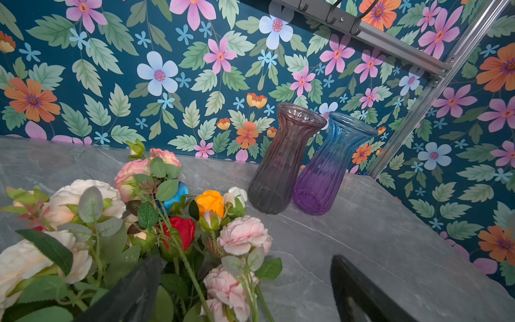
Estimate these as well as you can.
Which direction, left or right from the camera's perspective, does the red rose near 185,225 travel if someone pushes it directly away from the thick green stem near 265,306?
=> left
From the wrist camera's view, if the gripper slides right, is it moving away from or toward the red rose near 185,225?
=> away from
